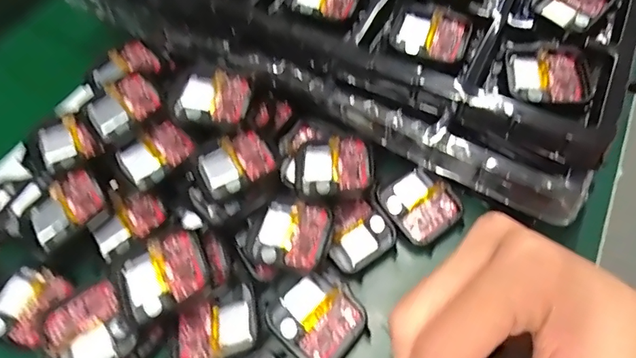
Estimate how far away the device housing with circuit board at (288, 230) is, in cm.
24.5
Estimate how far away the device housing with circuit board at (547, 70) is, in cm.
24.7
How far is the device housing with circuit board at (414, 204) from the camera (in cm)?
26.3
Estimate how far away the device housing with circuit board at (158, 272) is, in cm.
22.6
